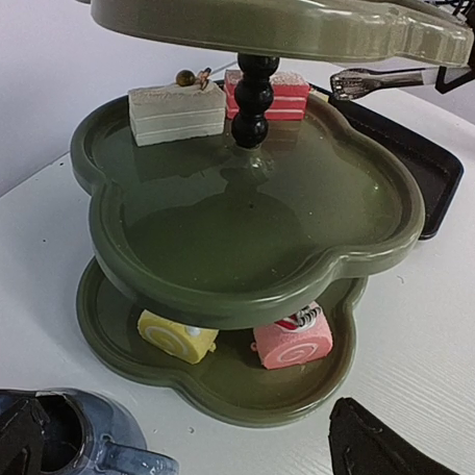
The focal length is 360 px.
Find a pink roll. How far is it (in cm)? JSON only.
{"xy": [294, 341], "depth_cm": 23.9}
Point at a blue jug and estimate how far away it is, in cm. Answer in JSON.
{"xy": [80, 449], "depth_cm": 16.0}
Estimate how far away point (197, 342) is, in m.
0.250
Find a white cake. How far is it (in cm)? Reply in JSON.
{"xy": [176, 109], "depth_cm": 24.2}
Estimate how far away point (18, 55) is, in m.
0.369
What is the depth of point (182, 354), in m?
0.266
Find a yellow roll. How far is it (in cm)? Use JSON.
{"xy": [176, 336], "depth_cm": 25.3}
